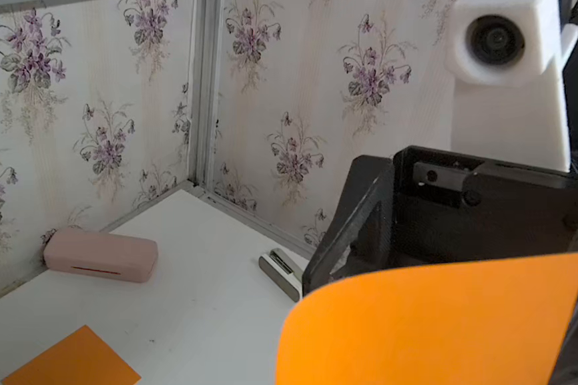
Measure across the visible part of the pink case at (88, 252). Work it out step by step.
Physical span ≈ 17.0 cm
Endpoints: (45, 246), (155, 263)
Apparent span = sqrt((155 - 45)^2 + (263 - 246)^2) = 111 px
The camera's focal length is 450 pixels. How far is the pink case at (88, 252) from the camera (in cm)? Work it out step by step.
Depth = focal length * physical span / apparent span = 450 * 17.0 / 111 = 68.9 cm
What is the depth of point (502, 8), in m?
0.153
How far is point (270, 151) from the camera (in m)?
0.897
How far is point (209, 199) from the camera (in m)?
0.934
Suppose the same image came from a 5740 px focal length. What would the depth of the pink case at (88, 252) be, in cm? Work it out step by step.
Depth = focal length * physical span / apparent span = 5740 * 17.0 / 111 = 879.1 cm
